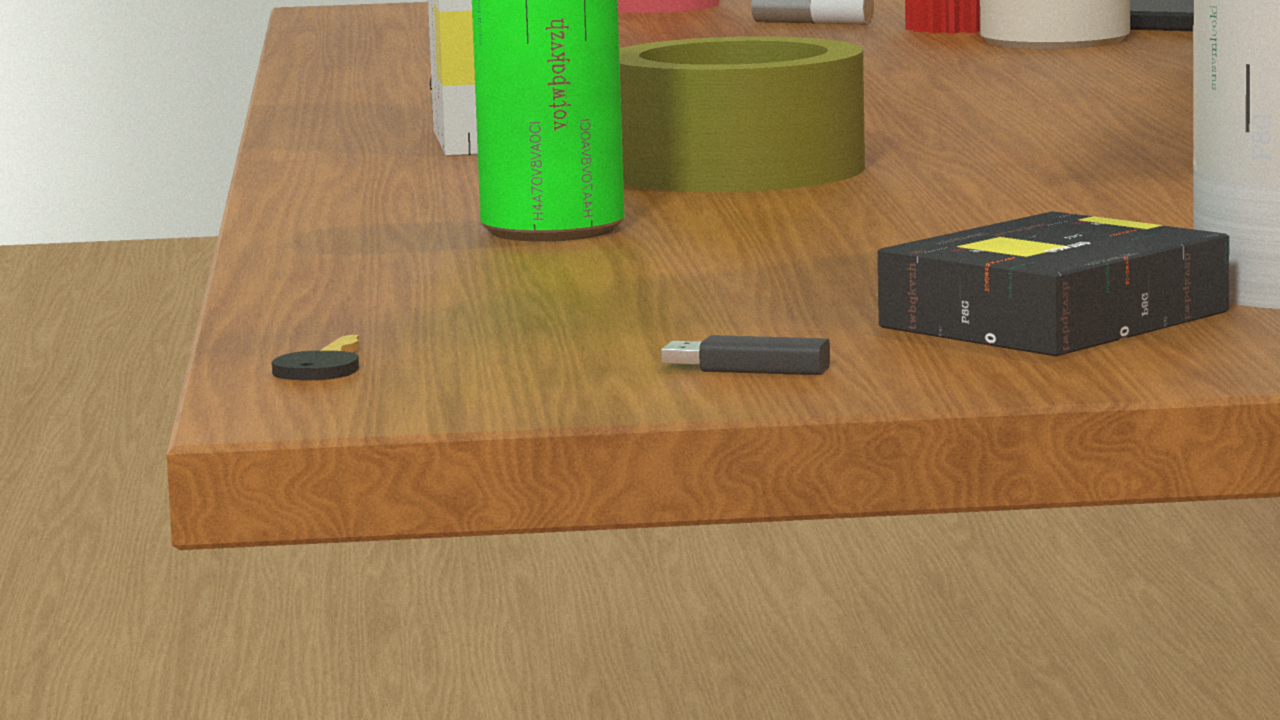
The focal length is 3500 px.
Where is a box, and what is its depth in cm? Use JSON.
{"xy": [1053, 282], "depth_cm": 104.5}
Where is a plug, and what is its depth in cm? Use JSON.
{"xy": [752, 354], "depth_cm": 103.7}
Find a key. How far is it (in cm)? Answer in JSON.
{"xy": [320, 361], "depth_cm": 105.7}
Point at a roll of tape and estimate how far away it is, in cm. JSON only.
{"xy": [741, 113], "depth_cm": 135.8}
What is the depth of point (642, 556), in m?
3.92
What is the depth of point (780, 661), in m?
3.52
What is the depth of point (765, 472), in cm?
98.4
